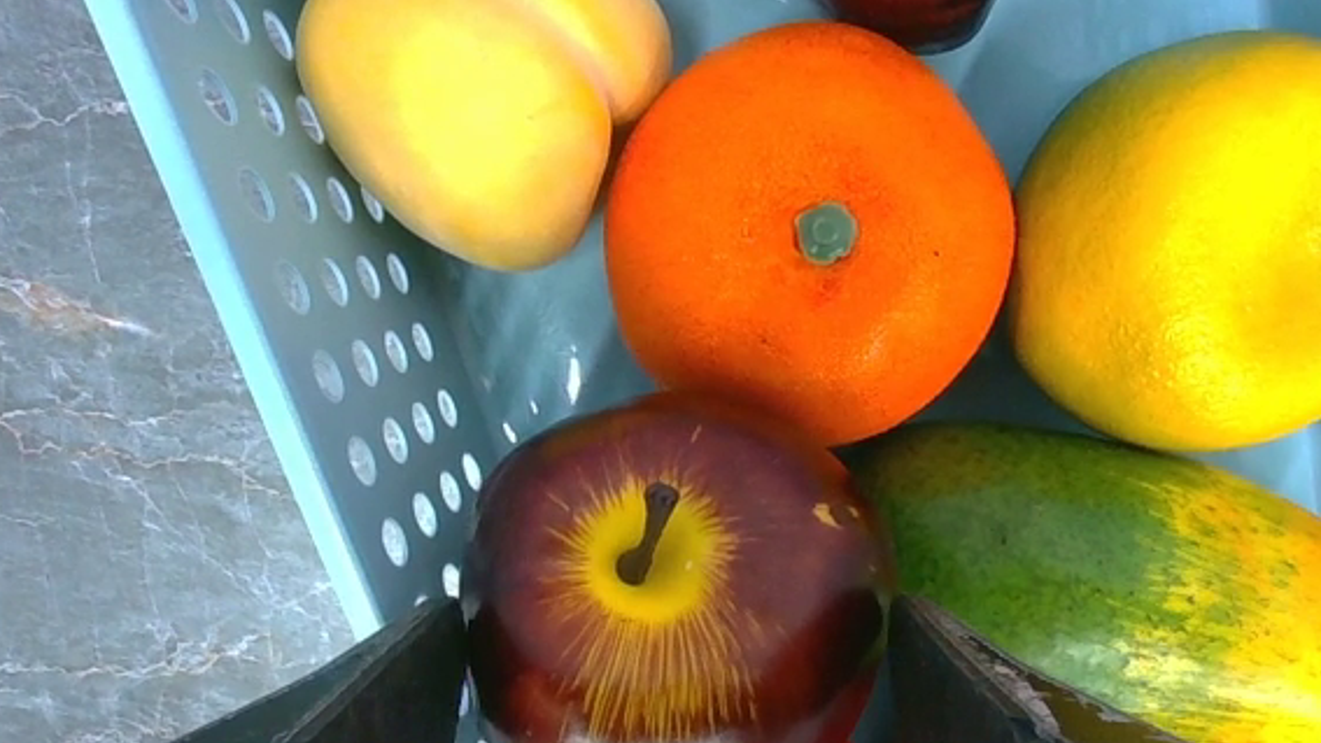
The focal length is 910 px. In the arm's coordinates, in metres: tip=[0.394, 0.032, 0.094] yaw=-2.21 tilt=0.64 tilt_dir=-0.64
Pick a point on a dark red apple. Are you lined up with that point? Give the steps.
Dark red apple: at (676, 585)
Going straight down, the gripper lands at: (673, 614)
Gap right in the image: about 0.001 m
Gap up in the image: about 0.011 m
Image right, in the arm's axes = (cos(yaw), sin(yaw)) = (cos(-2.21), sin(-2.21)) = (-0.597, -0.803)
Image up, in the arm's axes = (-sin(yaw), cos(yaw)) = (0.803, -0.597)
Move = gap right * image right + gap up * image up = 0.001 * (-0.597, -0.803) + 0.011 * (0.803, -0.597) = (0.008, -0.007) m
Target = tip + move = (0.394, 0.032) + (0.008, -0.007) = (0.402, 0.025) m
Distance to move = sqrt(0.008^2 + (-0.007)^2) = 0.011 m
Lined up (within 0.02 m)? 0.011 < 0.02, so yes
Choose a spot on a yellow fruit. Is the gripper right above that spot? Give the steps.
Yellow fruit: at (1214, 287)
Going straight down, the gripper lands at: (673, 614)
Gap right in the image: about 0.092 m
Gap up in the image: about 0.051 m
Image right, in the arm's axes = (cos(yaw), sin(yaw)) = (cos(-2.21), sin(-2.21)) = (-0.597, -0.803)
Image up, in the arm's axes = (-sin(yaw), cos(yaw)) = (0.803, -0.597)
Move = gap right * image right + gap up * image up = 0.092 * (-0.597, -0.803) + 0.051 * (0.803, -0.597) = (-0.014, -0.104) m
Target = tip + move = (0.394, 0.032) + (-0.014, -0.104) = (0.380, -0.072) m
Distance to move = sqrt((-0.014)^2 + (-0.104)^2) = 0.105 m
Lined up (within 0.02 m)? 0.105 >= 0.02, so no
